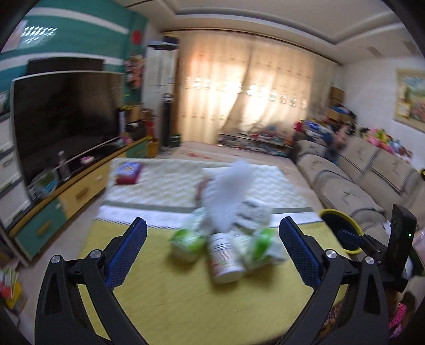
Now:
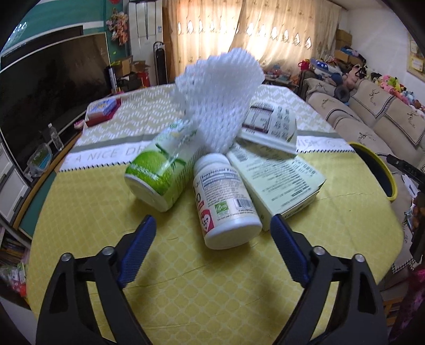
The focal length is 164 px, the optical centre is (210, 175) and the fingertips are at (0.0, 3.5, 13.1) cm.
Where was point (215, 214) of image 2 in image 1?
[220, 266]
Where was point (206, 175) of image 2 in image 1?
[217, 246]
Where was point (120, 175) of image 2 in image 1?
[157, 236]
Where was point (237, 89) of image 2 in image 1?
[237, 192]
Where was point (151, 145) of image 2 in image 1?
[186, 224]
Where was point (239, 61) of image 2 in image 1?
[241, 174]
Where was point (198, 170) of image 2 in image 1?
[211, 241]
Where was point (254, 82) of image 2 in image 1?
[248, 185]
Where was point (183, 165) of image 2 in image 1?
[204, 238]
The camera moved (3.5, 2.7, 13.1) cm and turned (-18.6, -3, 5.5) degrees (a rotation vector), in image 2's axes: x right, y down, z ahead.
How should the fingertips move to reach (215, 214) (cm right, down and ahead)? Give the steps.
Match in image 1: (220, 266)
Lens distortion: too large to triangulate
Depth by eye ~ 11.5 cm
Right of the camera = (x - centre x) * depth / focal length = (215 - 210) * 11.5 / 164 = 0.4 cm
Down from the camera = (y - centre y) * depth / focal length = (214 - 175) * 11.5 / 164 = 2.7 cm
From the fingertips = (right, down, depth) - fingertips = (0.4, 2.7, 11.5) - (0.0, 3.5, 13.1) = (0.4, -0.8, -1.6) cm
Between the fingers? maybe
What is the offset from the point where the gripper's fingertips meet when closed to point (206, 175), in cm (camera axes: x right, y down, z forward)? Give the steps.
Match in image 1: (217, 246)
Lens distortion: small
Corrected for the turn = (217, 246) rotated by (18.6, 3, -5.5) degrees = (229, 188)
Parallax in x = 229 - 206 = 23 px
Pixels from centre = 229 - 210 = 19 px
Depth = (focal length * move right - pixels from centre * move ahead) / parallax = (164 * 3.5 - 19 * 13.1) / 23 = (574 - 248.9) / 23 = 325.1 / 23 = 14.1 cm
Right of the camera = (x - centre x) * depth / focal length = (206 - 210) * 14.1 / 164 = -0.3 cm
Down from the camera = (y - centre y) * depth / focal length = (175 - 175) * 14.1 / 164 = 0.0 cm
From the fingertips = (right, down, depth) - fingertips = (-0.3, 0.0, 14.1) - (0.0, 3.5, 13.1) = (-0.3, -3.5, 1.0) cm
Between the fingers? no
